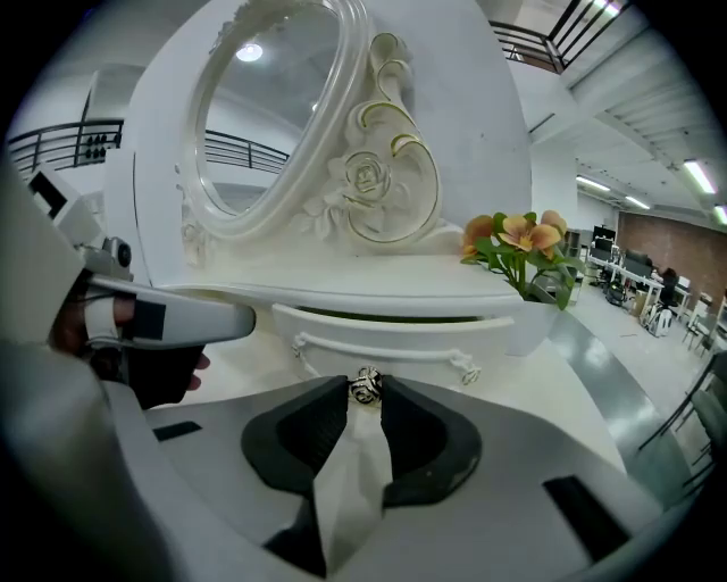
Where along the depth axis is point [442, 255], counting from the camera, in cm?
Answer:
19.3 centimetres
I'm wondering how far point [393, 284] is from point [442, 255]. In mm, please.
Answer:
108 millimetres
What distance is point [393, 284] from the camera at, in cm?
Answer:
12.2 centimetres
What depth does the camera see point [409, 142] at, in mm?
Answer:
153 millimetres
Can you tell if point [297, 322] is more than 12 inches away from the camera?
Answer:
no
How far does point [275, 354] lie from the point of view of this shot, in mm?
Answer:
188 millimetres
